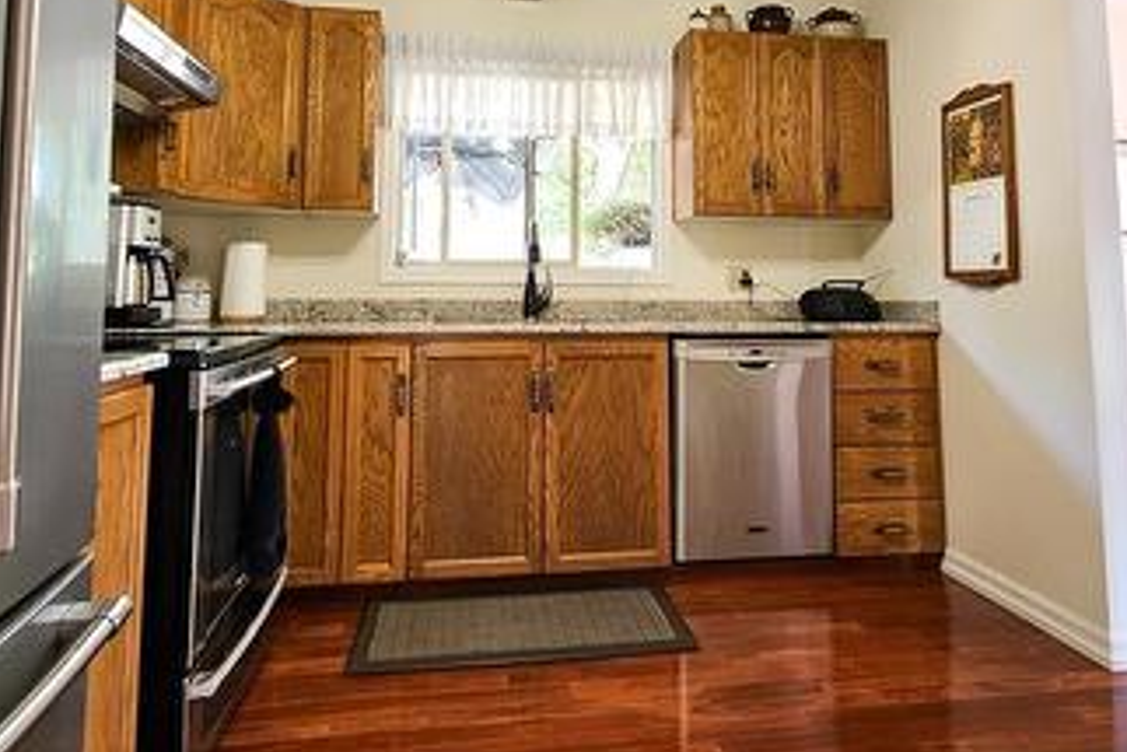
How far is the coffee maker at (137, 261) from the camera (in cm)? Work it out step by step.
Endpoints: (143, 201), (139, 325)
Real size ≈ 38.4 cm
Size in pixels = √((143 − 139)² + (325 − 201)²) = 124 px
Focal length ≈ 740 px
Depth = focal length × real size ÷ size in pixels = 740 × 38.4 ÷ 124 = 229.2 cm
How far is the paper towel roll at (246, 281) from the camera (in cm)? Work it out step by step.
Endpoints: (245, 240), (241, 322)
Real size ≈ 33.1 cm
Size in pixels = √((245 − 241)² + (322 − 240)²) = 82 px
Depth = focal length × real size ÷ size in pixels = 740 × 33.1 ÷ 82 = 298.7 cm
